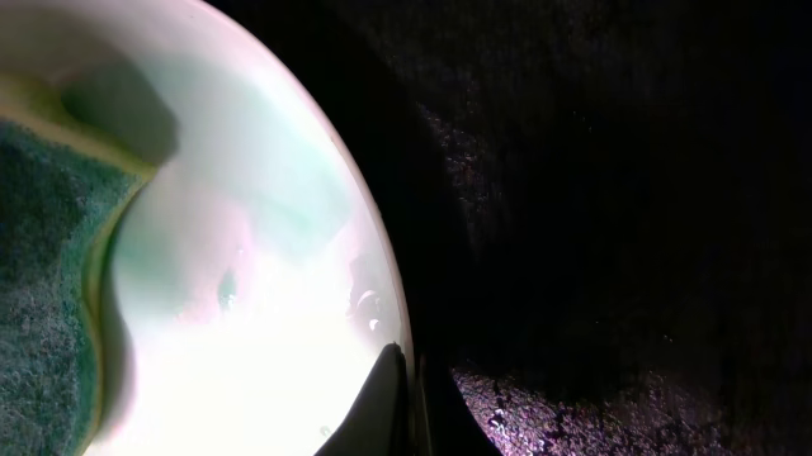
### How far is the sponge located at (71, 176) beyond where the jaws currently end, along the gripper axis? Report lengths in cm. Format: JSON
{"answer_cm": 3.8}

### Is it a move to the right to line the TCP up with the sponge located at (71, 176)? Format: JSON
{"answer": false}

